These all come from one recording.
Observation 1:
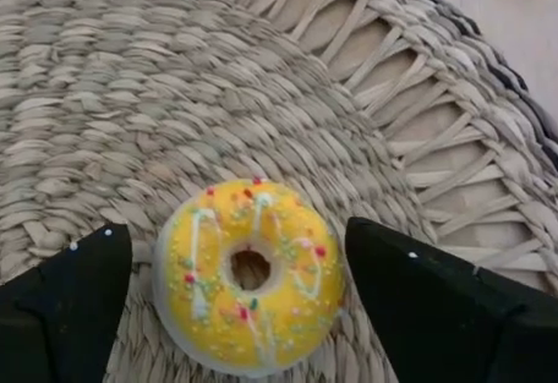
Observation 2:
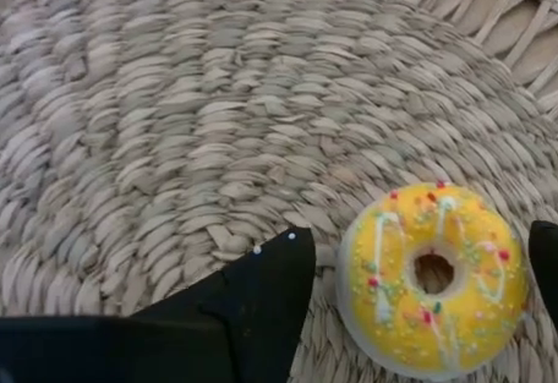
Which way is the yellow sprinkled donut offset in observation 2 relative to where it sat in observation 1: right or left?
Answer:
Right
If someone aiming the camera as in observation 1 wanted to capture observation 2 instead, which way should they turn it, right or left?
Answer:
Left
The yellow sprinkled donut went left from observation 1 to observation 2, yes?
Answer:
No
